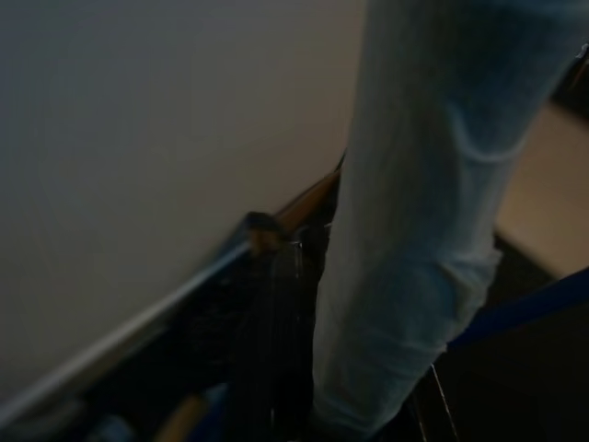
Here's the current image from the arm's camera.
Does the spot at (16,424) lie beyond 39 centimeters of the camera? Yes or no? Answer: yes
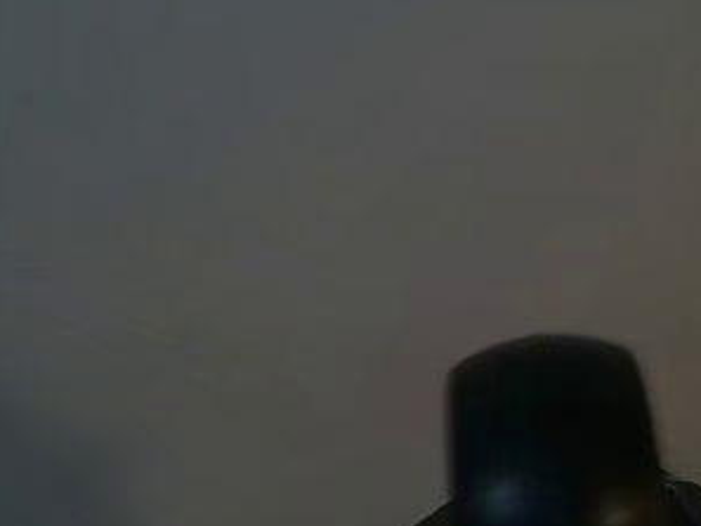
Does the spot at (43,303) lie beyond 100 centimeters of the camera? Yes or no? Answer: no
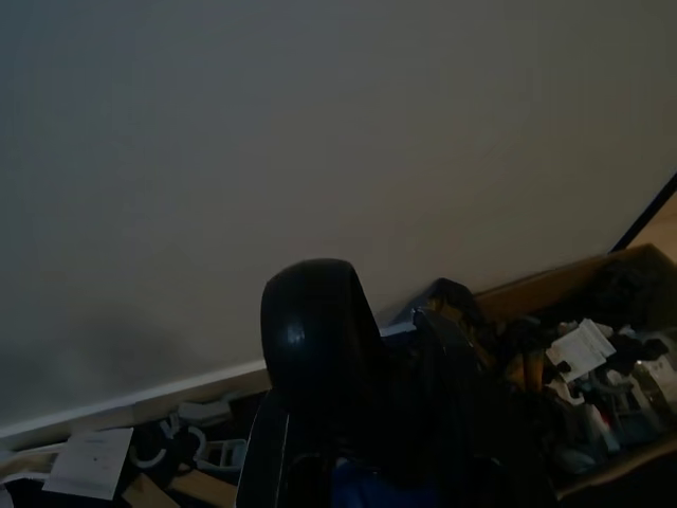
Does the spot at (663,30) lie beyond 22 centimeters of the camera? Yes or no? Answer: yes
